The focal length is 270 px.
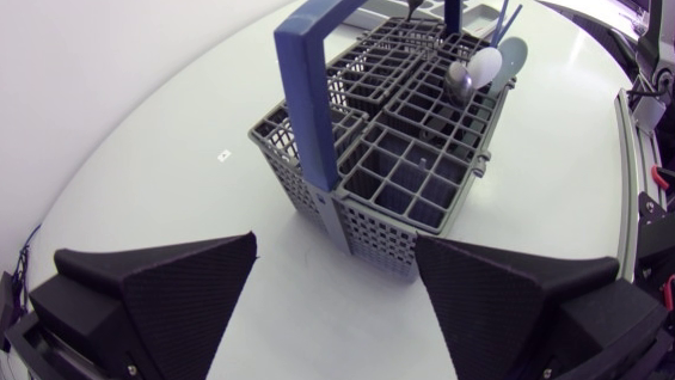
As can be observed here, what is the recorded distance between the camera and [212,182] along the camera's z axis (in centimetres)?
32.6

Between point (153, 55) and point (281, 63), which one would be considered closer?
point (281, 63)

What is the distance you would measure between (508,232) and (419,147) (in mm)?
160

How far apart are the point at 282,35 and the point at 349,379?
0.24 meters

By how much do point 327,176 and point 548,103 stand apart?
40.1cm

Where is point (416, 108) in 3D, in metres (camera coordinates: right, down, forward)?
(0.054, -0.055, 0.173)

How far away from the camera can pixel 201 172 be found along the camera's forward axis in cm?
33.9

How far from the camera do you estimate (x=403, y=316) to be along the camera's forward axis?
21.3 cm

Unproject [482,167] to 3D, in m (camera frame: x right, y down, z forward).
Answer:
(0.085, -0.012, 0.142)

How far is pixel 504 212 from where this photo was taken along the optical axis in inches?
9.67

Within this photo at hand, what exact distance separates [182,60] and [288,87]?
62.8 centimetres

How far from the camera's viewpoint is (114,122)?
0.46 metres

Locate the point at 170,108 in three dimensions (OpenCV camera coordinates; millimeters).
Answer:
(-335, -157, 448)

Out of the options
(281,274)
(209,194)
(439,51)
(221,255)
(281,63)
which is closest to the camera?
(221,255)

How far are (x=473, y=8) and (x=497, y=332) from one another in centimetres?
63.8

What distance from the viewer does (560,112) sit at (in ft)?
0.99

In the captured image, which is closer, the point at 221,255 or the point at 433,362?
the point at 221,255

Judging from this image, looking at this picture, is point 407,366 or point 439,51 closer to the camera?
point 407,366

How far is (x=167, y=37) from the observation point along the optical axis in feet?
1.54

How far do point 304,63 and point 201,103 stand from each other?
1.411 feet

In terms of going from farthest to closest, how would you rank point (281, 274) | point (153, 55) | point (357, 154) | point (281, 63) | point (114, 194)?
point (153, 55), point (114, 194), point (281, 274), point (357, 154), point (281, 63)

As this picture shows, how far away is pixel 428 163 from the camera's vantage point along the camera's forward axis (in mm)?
155

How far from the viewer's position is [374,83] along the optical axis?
20.0cm
